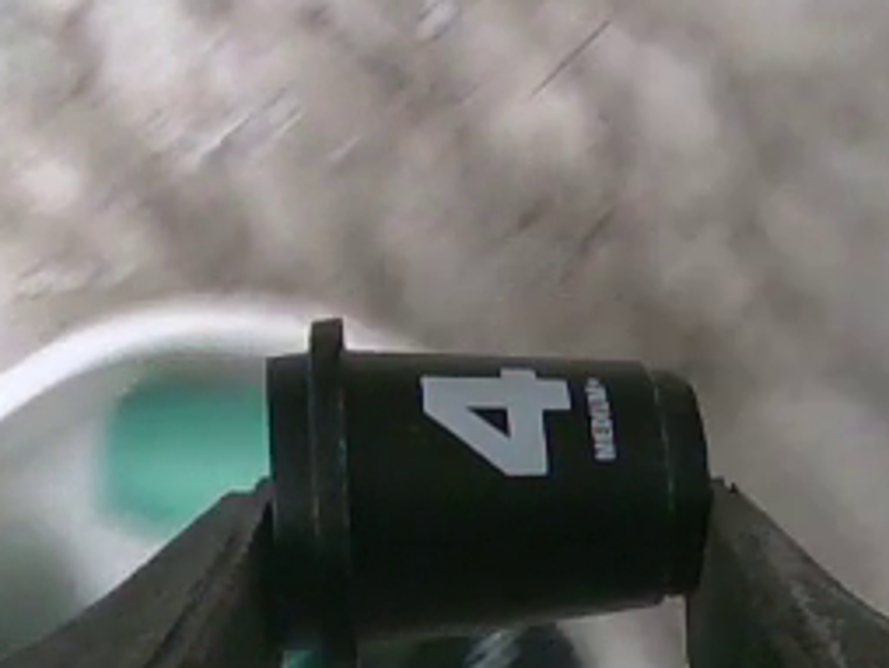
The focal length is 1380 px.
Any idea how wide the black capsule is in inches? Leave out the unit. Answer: 1.1
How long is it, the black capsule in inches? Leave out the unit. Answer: 1.9
